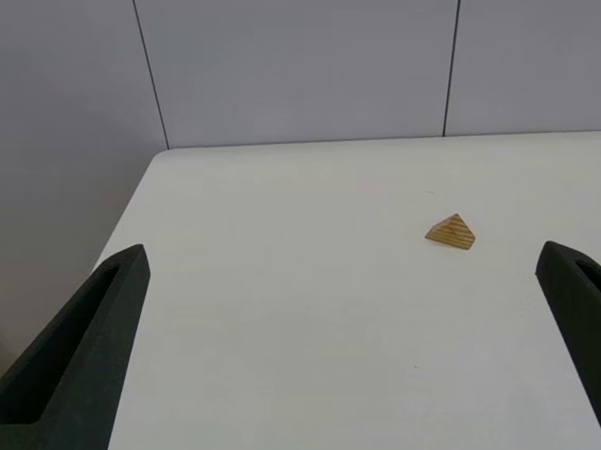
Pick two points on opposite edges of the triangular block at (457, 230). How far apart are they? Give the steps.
Actual span: about 4.2 cm
Edges: (435, 224), (475, 235)
Span in the image = sqrt((475 - 435)^2 + (235 - 224)^2) = 41 px
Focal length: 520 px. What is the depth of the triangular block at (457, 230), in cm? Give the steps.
Distance from the camera = focal length * actual span / span in the image = 520 * 4.2 / 41 = 53.3 cm
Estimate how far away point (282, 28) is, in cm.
63.3
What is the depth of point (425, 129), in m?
0.721
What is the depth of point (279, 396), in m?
0.397
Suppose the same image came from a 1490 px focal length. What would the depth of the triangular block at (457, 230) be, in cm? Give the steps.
Distance from the camera = focal length * actual span / span in the image = 1490 * 4.2 / 41 = 152.6 cm
